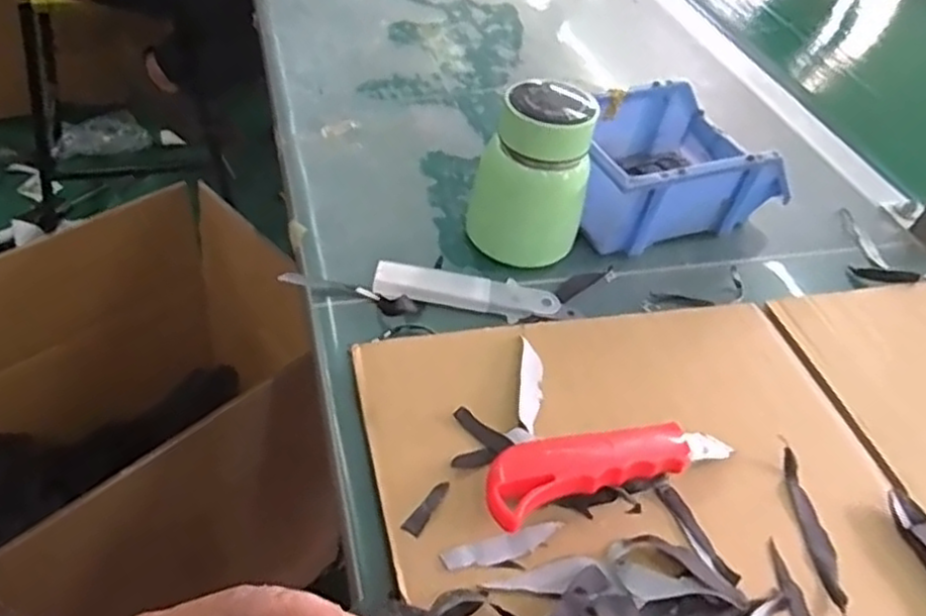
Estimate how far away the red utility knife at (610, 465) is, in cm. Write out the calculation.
Opposite edges: (491, 517), (717, 439)
Physical size across the line of sight ≈ 13.1 cm
Size in the image = √((717 − 491)² + (517 − 439)²) = 239 px
Focal length ≈ 730 px
Distance = focal length × physical size ÷ size in the image = 730 × 13.1 ÷ 239 = 40.0 cm
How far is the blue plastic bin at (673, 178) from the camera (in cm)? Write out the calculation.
Opposite edges: (586, 194), (791, 194)
Physical size across the line of sight ≈ 16.5 cm
Size in the image = 791 − 586 = 205 px
Distance = focal length × physical size ÷ size in the image = 730 × 16.5 ÷ 205 = 58.8 cm
